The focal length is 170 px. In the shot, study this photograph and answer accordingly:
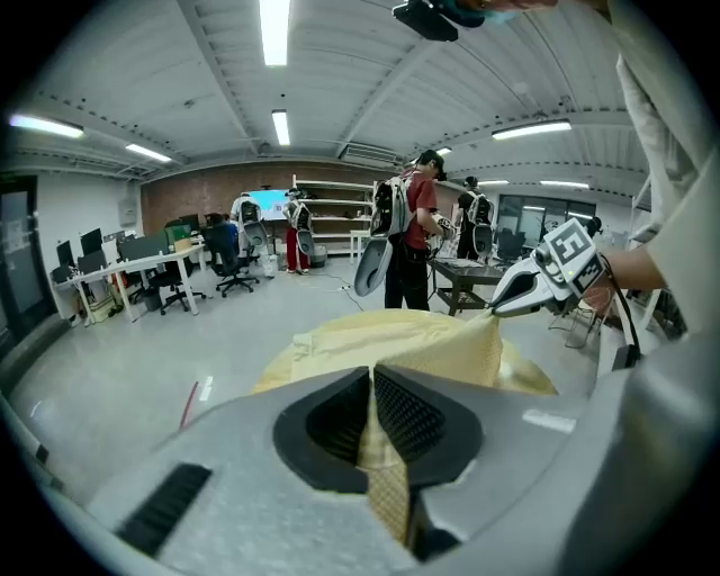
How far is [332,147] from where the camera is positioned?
3586 mm

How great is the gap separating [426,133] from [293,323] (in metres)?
4.073

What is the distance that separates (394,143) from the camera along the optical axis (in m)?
3.262

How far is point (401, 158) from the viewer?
13.079ft

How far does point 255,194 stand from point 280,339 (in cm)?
360.4

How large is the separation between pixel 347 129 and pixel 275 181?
215.6cm

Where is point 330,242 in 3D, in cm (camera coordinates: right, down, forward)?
(-96.4, -110.2, 443.6)

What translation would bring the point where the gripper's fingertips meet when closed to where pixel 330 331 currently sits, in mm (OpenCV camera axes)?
(-100, 70, 312)

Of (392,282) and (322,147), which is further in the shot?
(322,147)

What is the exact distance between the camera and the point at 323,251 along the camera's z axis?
3496 millimetres

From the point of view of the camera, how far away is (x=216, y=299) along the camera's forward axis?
6.220 feet

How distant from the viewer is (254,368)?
1.060 metres

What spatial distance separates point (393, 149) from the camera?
3.581 m

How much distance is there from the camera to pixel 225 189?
3.194 meters

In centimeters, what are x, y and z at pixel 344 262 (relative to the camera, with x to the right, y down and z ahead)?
(-49.4, -48.3, 389.6)

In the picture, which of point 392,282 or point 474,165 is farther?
point 474,165

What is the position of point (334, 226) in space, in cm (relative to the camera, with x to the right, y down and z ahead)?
(-82.7, -149.4, 430.2)

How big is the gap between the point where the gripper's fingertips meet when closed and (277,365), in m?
0.296

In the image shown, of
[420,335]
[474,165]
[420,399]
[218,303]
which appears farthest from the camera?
[474,165]

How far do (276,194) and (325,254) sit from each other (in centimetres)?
190.1

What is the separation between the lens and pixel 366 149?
3.405 m

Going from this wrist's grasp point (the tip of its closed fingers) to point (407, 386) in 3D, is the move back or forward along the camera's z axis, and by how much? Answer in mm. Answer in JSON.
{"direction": "back", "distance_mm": 37}

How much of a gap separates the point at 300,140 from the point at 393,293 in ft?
13.051

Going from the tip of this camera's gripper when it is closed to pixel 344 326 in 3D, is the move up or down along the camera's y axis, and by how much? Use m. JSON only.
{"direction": "down", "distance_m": 0.061}

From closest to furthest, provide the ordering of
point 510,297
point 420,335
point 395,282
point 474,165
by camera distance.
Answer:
point 510,297
point 420,335
point 395,282
point 474,165

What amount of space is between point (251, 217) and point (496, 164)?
5718 millimetres

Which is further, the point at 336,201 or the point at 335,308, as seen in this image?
the point at 336,201
